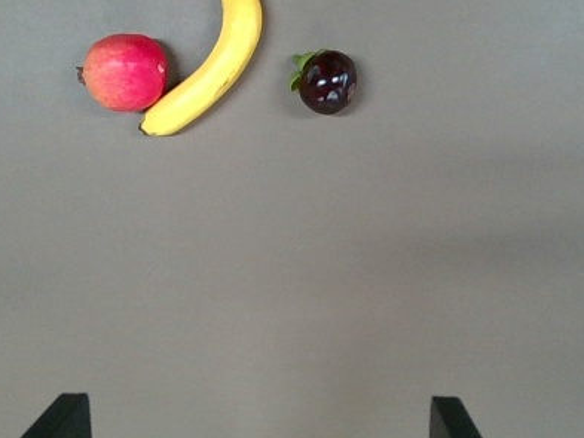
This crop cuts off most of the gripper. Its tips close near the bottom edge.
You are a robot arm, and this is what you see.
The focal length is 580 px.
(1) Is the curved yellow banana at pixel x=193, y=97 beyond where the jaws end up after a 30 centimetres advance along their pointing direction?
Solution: Yes
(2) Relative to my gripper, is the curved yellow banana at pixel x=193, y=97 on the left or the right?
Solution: Left
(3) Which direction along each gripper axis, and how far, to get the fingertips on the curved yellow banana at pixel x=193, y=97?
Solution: Left: 9.1 centimetres, up: 13.6 centimetres, forward: 41.7 centimetres
